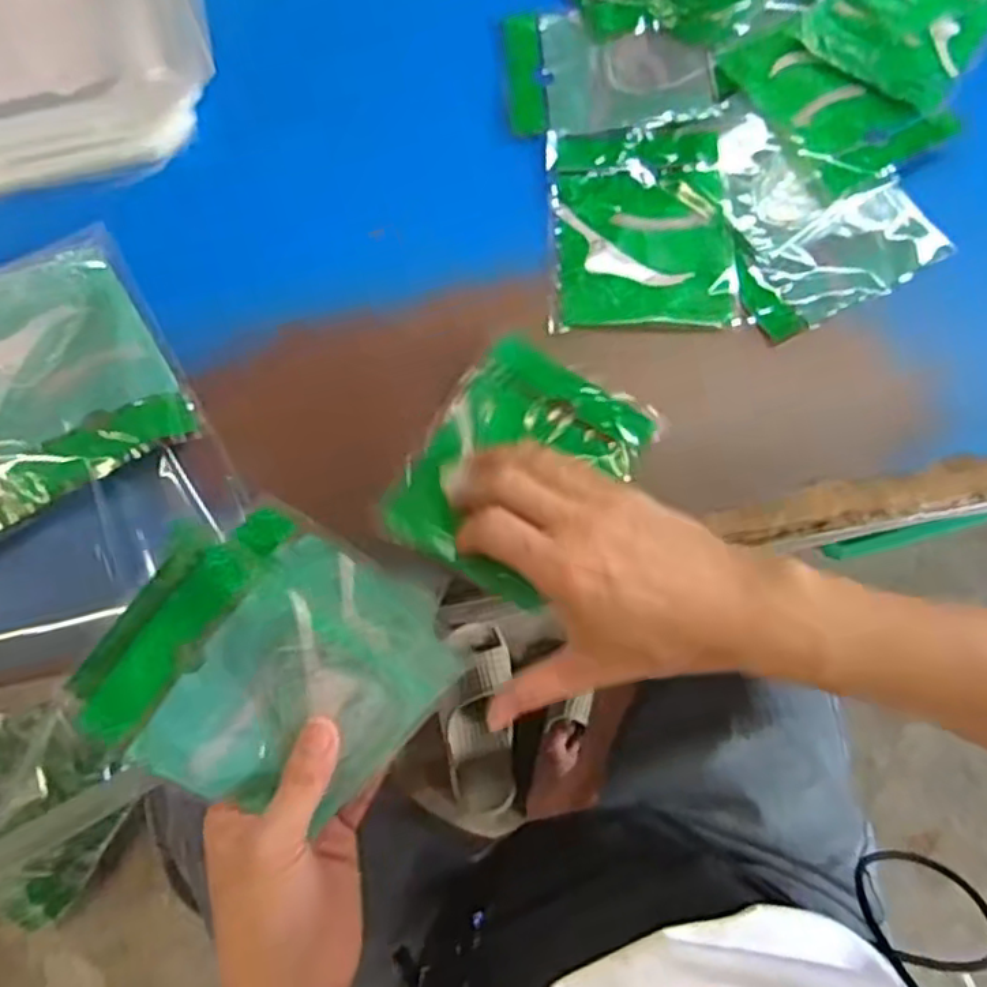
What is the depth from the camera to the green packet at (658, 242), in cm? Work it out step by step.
Opposite edges: (655, 128), (654, 327)
True span parallel to the image plane ≈ 12.2 cm
Apparent span = √((655 - 654)² + (327 - 128)²) = 199 px
Focal length ≈ 810 px
Distance from the camera = focal length · true span / apparent span = 810 · 12.2 / 199 = 49.7 cm
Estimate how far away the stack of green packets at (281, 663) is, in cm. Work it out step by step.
Opposite edges: (362, 556), (175, 784)
True span parallel to the image plane ≈ 14.0 cm
Apparent span = √((362 - 175)² + (784 - 556)²) = 295 px
Distance from the camera = focal length · true span / apparent span = 810 · 14.0 / 295 = 38.4 cm
